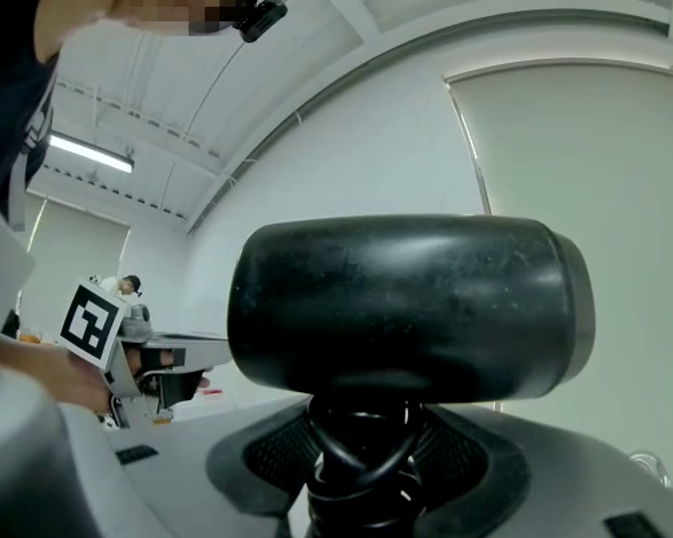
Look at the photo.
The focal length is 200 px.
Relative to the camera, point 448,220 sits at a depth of 71 millimeters.
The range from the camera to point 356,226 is 78 millimeters.
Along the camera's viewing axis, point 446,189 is 477 millimeters out.
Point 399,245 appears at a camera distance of 68 millimeters.
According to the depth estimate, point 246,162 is 1835 millimeters from the camera.
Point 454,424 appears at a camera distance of 55 millimeters.
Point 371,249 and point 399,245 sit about 10 millimeters from each other.
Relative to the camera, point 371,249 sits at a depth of 70 millimeters.
